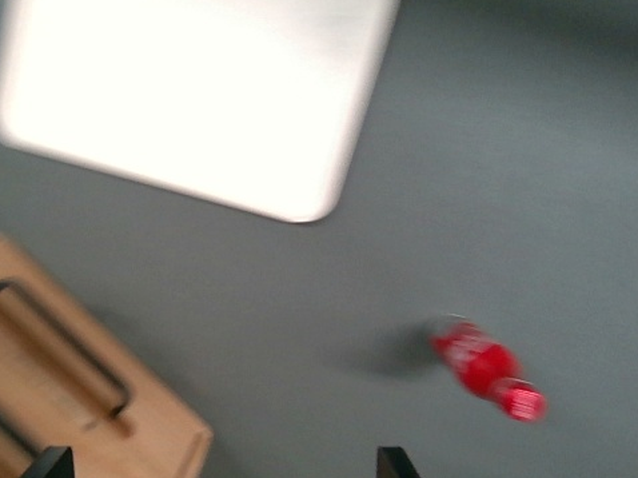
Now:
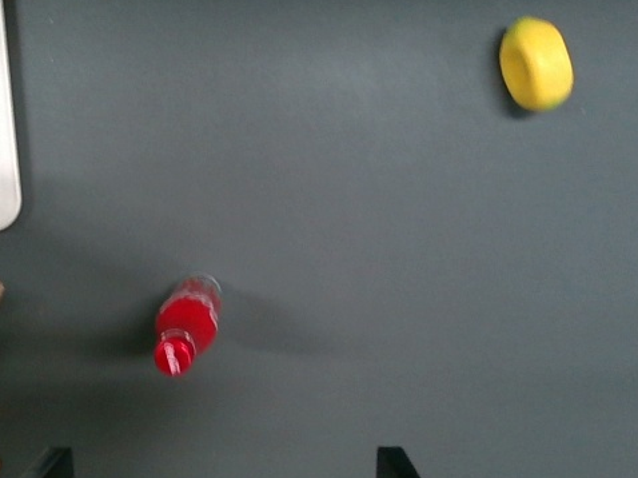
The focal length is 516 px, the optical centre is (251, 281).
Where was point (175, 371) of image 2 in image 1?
[521, 418]
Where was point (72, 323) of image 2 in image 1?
[331, 327]
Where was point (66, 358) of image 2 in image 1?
[312, 356]
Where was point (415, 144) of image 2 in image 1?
out of view
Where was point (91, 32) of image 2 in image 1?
[453, 75]
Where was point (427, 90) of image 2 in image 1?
out of view
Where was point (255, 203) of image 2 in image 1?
[542, 271]
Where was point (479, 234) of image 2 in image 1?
out of view
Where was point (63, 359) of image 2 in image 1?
[309, 357]
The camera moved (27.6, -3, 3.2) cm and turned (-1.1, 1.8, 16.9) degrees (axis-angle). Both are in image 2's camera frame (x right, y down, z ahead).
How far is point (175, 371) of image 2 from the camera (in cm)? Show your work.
Match in image 1: (521, 418)
Lens distortion: small
With the camera's turn undone = (521, 418) rotated by (1.1, -1.8, -16.9) degrees = (526, 325)
Parallax in x = 526 - 175 = 351 px
Pixels from centre = 526 - 251 = 275 px
Depth = (focal length * move right - pixels from centre * move ahead) / parallax = (516 * 27.6 - 275 * 3.2) / 351 = (14241.6 - 880) / 351 = 13361.6 / 351 = 38.1 cm
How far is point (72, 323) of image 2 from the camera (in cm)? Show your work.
Match in image 1: (331, 327)
Lens distortion: small
With the camera's turn undone = (331, 327) rotated by (1.1, -1.8, -16.9) degrees = (323, 294)
Parallax in x = 323 - 72 = 251 px
Pixels from centre = 323 - 251 = 72 px
Depth = (focal length * move right - pixels from centre * move ahead) / parallax = (516 * 27.6 - 72 * 3.2) / 251 = (14241.6 - 230.4) / 251 = 14011.2 / 251 = 55.8 cm
